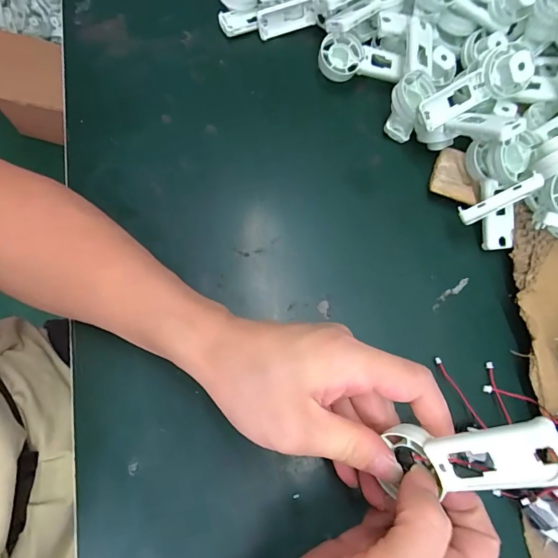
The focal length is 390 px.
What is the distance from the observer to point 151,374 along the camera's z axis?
0.928 feet

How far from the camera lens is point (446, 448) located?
18.0 cm

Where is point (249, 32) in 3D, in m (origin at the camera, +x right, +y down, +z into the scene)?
(-0.029, -0.245, 0.384)

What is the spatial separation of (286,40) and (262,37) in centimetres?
2.4

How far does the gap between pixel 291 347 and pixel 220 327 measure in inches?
1.56

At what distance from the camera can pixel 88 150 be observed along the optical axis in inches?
13.29

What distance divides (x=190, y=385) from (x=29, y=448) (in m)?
0.160

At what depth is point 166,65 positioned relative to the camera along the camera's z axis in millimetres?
375

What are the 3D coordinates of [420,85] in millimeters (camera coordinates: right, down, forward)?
(123, -167, 335)

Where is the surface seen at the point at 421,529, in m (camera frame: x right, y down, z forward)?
(0.059, 0.104, 0.160)

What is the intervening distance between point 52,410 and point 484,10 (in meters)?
0.514

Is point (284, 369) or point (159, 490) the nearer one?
point (284, 369)

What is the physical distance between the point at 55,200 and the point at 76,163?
9.3cm

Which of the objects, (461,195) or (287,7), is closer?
(461,195)

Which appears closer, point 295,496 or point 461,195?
point 295,496

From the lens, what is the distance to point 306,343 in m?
0.194

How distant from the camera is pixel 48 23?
39.78 inches

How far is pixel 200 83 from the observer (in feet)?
1.213

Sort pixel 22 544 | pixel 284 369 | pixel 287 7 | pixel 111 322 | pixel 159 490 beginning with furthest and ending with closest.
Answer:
pixel 287 7, pixel 22 544, pixel 159 490, pixel 111 322, pixel 284 369

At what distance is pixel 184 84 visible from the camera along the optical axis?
1.203 ft

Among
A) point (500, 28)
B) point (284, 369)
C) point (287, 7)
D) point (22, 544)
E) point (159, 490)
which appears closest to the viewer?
point (284, 369)

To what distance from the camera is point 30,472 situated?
1.026 feet

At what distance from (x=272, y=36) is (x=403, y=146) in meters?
0.175
